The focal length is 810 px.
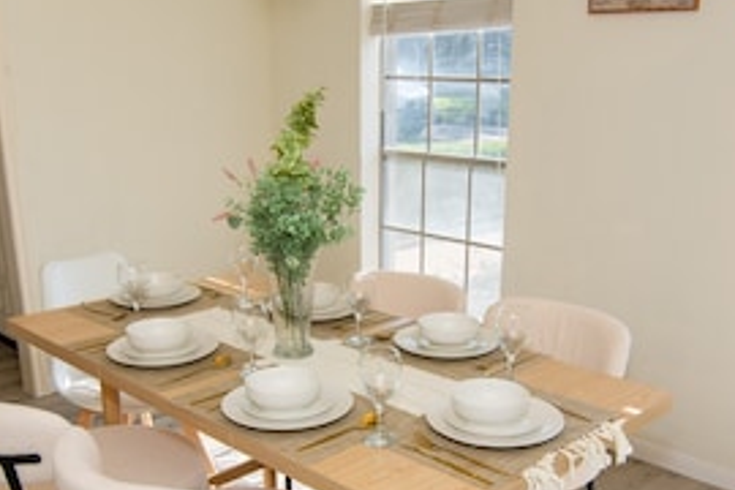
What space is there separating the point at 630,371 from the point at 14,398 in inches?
114

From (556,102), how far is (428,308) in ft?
3.54

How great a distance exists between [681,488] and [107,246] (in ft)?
9.40

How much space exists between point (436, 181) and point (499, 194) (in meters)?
0.39

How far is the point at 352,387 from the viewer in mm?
1945

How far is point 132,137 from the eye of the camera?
4072mm

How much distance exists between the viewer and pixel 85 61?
3.87 m

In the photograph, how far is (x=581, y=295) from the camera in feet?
10.8

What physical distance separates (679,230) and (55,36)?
2.80m

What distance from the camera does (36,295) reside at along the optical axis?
3796 mm

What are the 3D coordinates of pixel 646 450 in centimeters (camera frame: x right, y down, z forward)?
(114, 84, 319)

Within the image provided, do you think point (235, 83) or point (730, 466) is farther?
point (235, 83)

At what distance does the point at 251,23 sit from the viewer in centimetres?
441

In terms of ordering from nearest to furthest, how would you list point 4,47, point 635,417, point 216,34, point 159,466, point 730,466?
point 635,417
point 159,466
point 730,466
point 4,47
point 216,34

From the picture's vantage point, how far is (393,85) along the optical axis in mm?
4052

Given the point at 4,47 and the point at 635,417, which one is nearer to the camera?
the point at 635,417

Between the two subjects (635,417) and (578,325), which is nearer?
(635,417)

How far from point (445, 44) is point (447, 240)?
90cm

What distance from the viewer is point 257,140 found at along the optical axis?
4526 mm

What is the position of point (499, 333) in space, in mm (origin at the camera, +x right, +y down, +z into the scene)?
(346, 235, 2084)

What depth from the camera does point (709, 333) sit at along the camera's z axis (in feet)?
9.62

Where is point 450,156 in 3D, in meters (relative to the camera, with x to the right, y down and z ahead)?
(0.40, -0.40, 3.84)

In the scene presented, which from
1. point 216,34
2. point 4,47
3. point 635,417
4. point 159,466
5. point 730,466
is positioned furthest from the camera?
point 216,34
